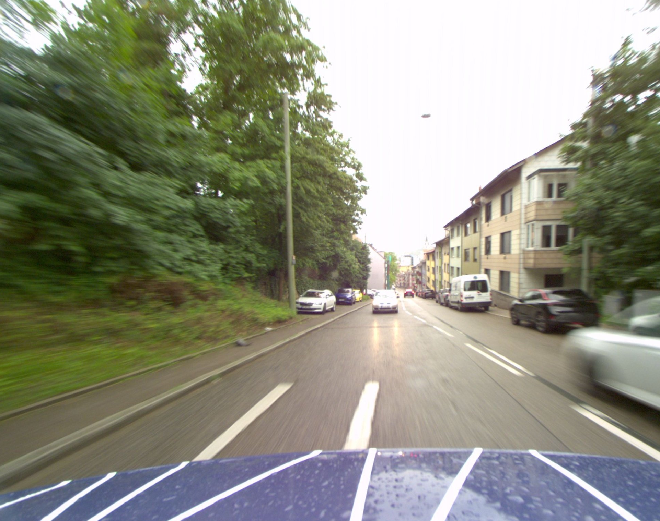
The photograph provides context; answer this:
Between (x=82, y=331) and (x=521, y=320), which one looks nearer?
(x=82, y=331)

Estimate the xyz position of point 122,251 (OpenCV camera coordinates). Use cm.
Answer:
(-523, -16, 897)

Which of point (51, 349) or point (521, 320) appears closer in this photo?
point (51, 349)

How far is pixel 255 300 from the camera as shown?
14605 mm

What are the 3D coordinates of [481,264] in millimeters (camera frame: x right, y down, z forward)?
(13759, 305, 26501)

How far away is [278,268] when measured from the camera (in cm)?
1890

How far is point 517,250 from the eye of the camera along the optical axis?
59.5ft

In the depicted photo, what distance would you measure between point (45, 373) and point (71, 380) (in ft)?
1.26

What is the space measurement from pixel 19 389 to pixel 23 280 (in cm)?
312

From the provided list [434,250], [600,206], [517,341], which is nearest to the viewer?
[517,341]

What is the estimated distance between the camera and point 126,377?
5.79 m

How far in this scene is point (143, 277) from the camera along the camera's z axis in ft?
29.0

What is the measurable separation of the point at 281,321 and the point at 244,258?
3.28 metres

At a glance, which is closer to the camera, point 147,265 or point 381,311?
point 147,265

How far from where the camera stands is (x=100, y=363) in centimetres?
621

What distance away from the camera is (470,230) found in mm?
30911

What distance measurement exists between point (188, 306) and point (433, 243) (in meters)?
52.8

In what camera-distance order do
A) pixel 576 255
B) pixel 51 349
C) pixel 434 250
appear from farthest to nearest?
pixel 434 250
pixel 576 255
pixel 51 349

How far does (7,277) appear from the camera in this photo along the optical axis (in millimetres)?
6813

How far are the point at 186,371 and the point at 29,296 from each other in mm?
3191

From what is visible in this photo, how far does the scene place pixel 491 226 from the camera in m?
23.9

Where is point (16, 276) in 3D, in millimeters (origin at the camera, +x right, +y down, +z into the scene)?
(-5830, 357, 6851)

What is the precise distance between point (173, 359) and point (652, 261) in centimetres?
1385
